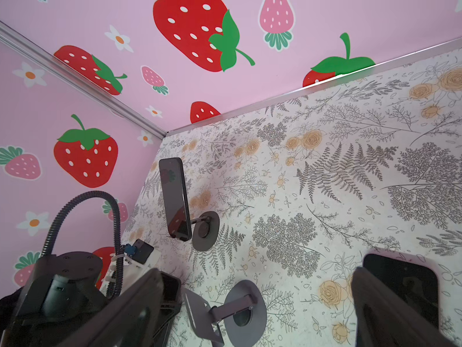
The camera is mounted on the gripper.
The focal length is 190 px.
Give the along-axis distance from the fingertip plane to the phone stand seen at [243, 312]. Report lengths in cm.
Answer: About 12.1 cm, forward only.
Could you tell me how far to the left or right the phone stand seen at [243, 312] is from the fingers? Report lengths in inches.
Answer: Estimate: 0.9 in left.
